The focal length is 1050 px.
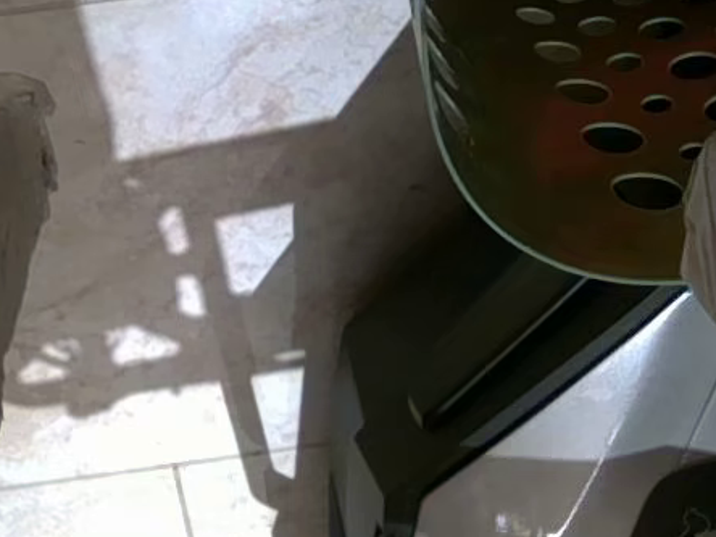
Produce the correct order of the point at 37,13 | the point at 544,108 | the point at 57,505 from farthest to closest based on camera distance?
1. the point at 57,505
2. the point at 37,13
3. the point at 544,108

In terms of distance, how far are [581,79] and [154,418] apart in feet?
1.580

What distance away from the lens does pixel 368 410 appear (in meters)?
0.566

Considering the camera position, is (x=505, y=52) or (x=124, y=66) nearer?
(x=505, y=52)

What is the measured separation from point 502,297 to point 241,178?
0.821 feet

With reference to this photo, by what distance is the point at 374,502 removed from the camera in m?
0.496

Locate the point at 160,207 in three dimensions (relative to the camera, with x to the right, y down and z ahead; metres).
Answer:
(-0.129, -0.040, 0.670)

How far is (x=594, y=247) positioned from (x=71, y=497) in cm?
59.8

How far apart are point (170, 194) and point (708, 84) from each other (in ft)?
1.262

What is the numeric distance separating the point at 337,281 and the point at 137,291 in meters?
0.135

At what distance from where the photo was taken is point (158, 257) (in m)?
0.690

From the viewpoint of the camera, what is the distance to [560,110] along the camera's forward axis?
35.9 cm

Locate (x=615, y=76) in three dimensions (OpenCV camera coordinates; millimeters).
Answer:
(90, -68, 376)

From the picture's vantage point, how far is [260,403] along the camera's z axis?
76.8 centimetres

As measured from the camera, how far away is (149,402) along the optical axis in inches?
29.74

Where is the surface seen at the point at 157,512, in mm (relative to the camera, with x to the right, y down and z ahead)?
(-157, 186, 814)

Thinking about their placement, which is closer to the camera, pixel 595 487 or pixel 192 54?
pixel 595 487

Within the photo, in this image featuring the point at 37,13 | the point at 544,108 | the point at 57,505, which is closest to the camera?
the point at 544,108

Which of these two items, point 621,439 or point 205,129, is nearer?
point 621,439

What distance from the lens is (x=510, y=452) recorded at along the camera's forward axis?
450 millimetres

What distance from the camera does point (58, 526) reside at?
31.95 inches

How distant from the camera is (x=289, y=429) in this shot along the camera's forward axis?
0.785m

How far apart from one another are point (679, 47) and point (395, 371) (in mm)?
240
